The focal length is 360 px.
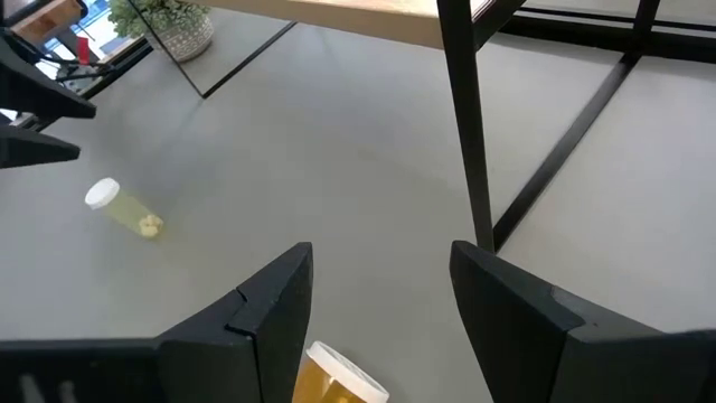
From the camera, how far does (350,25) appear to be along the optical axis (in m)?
0.152

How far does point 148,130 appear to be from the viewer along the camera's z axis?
468mm

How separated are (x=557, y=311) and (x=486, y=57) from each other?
314 millimetres

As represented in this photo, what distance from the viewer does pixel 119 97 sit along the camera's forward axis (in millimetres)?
568

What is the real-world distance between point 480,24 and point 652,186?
0.573 feet

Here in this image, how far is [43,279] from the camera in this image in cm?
35.9

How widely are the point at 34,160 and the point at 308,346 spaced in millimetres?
217

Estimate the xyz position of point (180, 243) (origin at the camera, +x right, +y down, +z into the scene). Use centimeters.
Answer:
(-15.4, 3.9, 32.3)

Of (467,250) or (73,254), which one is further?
(73,254)

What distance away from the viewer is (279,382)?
0.071 m

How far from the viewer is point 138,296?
0.991ft

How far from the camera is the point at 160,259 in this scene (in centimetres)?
32.0

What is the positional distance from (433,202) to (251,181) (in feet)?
0.565

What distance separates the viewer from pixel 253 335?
0.058 metres

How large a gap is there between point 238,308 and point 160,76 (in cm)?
60.1

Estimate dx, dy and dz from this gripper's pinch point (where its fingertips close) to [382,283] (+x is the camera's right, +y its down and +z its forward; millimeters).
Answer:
(7, 35, 127)

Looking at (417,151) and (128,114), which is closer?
(417,151)

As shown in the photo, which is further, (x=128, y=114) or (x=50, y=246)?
(x=128, y=114)

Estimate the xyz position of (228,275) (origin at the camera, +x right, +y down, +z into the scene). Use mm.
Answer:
(-97, 59, 282)

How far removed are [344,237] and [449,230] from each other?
7.5cm

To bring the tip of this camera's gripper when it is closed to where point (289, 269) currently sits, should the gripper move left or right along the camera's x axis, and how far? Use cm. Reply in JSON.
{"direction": "left", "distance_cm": 2.6}

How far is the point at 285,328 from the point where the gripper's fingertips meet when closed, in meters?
0.044

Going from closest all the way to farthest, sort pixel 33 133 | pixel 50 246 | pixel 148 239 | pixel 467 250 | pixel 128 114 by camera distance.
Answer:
pixel 467 250 < pixel 33 133 < pixel 148 239 < pixel 50 246 < pixel 128 114

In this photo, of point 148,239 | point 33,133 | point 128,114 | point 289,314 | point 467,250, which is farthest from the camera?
point 128,114

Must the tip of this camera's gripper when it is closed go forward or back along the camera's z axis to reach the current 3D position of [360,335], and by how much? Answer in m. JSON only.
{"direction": "forward", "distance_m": 0.112}

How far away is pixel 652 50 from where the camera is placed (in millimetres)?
268

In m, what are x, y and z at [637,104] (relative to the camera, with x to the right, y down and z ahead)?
(0.194, -0.065, 0.251)
